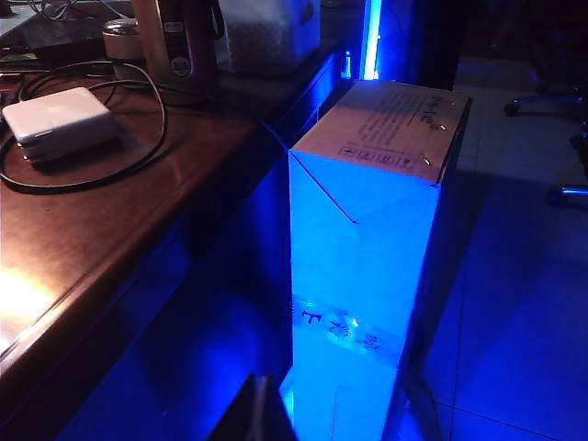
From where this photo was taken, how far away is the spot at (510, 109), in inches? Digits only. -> 89.8
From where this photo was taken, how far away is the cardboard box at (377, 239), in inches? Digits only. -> 12.8
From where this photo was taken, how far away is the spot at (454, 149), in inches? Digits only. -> 12.7
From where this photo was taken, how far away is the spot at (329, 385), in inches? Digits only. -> 18.7
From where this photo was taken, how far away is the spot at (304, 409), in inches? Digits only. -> 21.1
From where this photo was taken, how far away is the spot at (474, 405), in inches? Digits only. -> 39.5
